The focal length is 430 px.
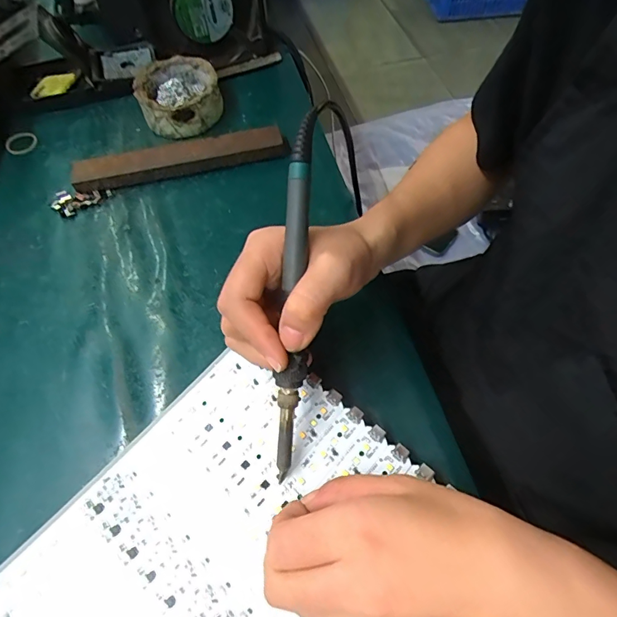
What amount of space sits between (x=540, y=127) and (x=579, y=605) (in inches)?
9.45

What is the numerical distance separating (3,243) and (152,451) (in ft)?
0.837

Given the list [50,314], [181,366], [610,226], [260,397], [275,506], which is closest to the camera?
[610,226]

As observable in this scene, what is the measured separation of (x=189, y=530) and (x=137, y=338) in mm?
143

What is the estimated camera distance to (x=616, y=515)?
31.9cm

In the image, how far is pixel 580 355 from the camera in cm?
26.0

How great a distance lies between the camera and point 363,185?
0.893m

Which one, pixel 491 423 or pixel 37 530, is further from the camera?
pixel 491 423

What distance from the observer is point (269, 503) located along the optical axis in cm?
25.3

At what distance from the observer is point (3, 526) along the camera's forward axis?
259 mm

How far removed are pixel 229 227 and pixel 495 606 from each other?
0.321 metres

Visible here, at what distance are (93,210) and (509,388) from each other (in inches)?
15.39

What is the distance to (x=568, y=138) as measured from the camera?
9.06 inches

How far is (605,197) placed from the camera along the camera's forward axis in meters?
0.216

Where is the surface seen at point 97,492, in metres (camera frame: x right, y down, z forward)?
(-0.128, 0.112, 0.263)

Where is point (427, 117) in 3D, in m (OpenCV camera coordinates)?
(0.279, -0.448, 1.019)

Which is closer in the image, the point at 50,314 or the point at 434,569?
the point at 434,569

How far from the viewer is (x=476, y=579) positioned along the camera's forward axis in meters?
0.168

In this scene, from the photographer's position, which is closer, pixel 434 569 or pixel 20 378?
pixel 434 569

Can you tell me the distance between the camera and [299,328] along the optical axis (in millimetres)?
220

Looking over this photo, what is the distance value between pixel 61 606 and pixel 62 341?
0.175 metres

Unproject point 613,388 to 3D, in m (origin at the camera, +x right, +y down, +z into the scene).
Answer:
(0.173, 0.045, 0.246)

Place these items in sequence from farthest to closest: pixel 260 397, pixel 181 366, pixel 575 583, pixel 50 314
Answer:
pixel 50 314, pixel 181 366, pixel 260 397, pixel 575 583
